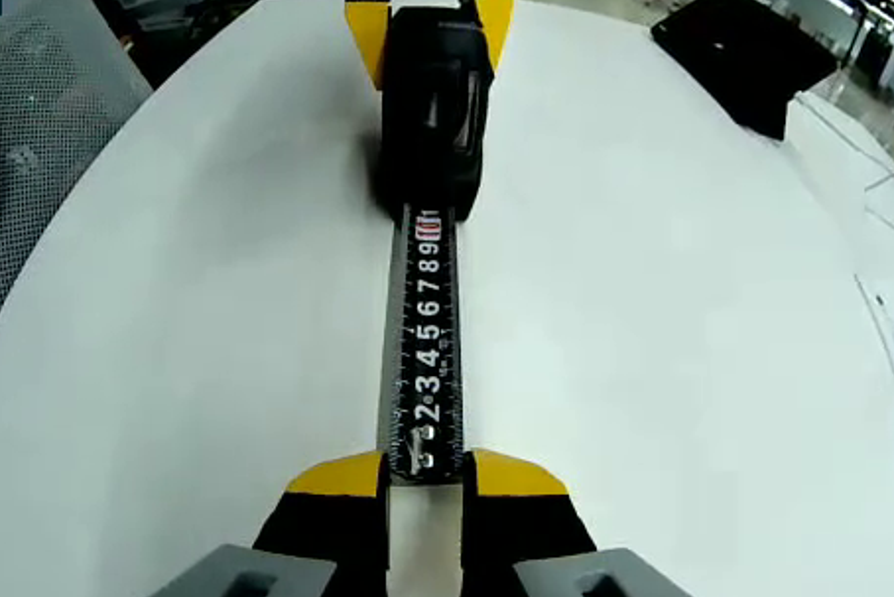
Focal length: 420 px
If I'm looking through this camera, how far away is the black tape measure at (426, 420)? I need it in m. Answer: 0.125 m.
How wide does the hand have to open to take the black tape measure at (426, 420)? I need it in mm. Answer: 21 mm.
